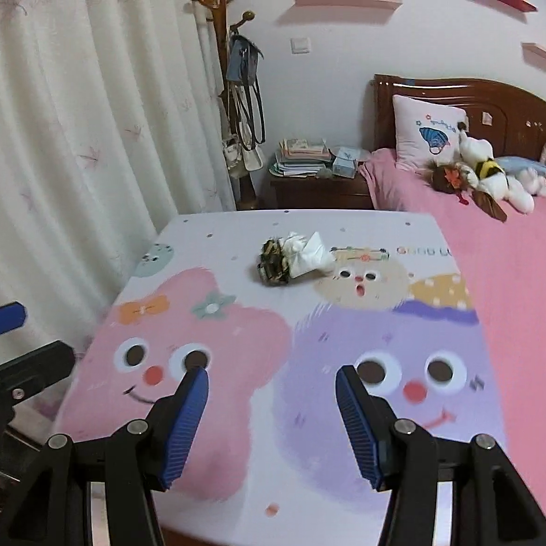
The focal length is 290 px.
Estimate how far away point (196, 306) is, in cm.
49.0
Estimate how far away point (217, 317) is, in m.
0.47
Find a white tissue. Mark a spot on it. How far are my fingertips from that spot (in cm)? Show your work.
Where the fingertips would meet: pixel (276, 372), depth ~ 12.9 cm
White tissue: pixel (304, 253), depth ~ 44.9 cm
Ahead = object depth - fingertip depth = 44.9 - 12.9 = 32.0 cm
Right of the fingertips ~ 4.7 cm
Down from the fingertips ~ -9.8 cm
Total distance = sqrt(ahead**2 + right**2 + down**2) = sqrt(32.0**2 + 4.7**2 + (-9.8)**2) = 33.8 cm
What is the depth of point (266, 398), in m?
0.36
